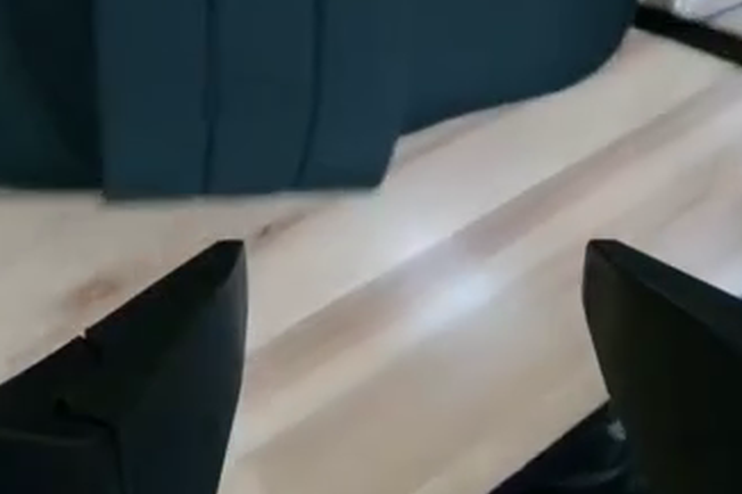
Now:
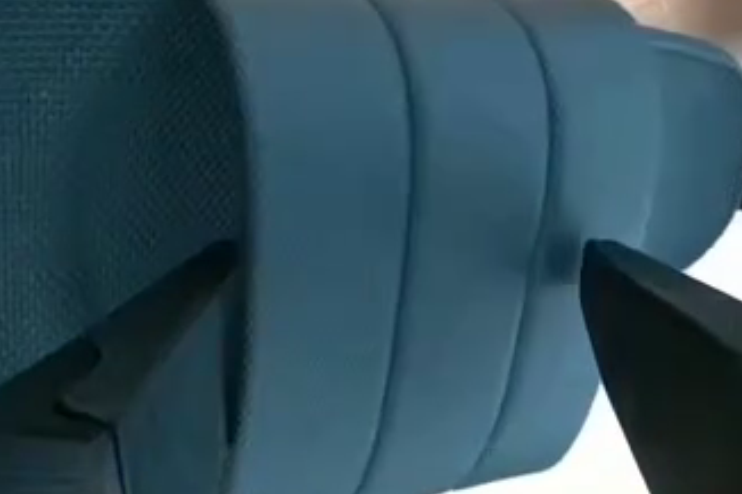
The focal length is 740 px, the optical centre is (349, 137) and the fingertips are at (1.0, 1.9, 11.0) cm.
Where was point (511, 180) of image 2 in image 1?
out of view
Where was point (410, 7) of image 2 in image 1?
out of view
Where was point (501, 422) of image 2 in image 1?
[311, 141]
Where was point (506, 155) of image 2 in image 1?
out of view
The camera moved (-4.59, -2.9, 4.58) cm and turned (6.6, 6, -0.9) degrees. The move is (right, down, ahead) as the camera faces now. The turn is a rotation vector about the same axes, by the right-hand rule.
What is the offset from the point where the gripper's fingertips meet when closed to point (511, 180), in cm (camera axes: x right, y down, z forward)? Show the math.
Same point in image 1: out of view, so can't triangulate
Estimated depth ≈ 10.4 cm
Right of the camera = (x − centre x) × depth ÷ focal length = (511 − 349) × 10.4 ÷ 740 = 2.3 cm
Down from the camera = (y − centre y) × depth ÷ focal length = (180 − 137) × 10.4 ÷ 740 = 0.6 cm
From the fingertips = (right, down, depth) − fingertips = (2.3, 0.6, 10.4) − (1.0, 1.9, 11.0) = (1.3, -1.3, -0.6) cm
If I closed now, would that point be between the fingertips? maybe
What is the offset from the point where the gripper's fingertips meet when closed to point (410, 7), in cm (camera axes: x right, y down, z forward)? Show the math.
Same point in image 1: out of view, so can't triangulate
Estimated depth ≈ 10.3 cm
Right of the camera = (x − centre x) × depth ÷ focal length = (410 − 349) × 10.3 ÷ 740 = 0.8 cm
Down from the camera = (y − centre y) × depth ÷ focal length = (7 − 137) × 10.3 ÷ 740 = -1.8 cm
From the fingertips = (right, down, depth) − fingertips = (0.8, -1.8, 10.3) − (1.0, 1.9, 11.0) = (-0.2, -3.7, -0.7) cm
If I closed now, would that point be between the fingertips? no
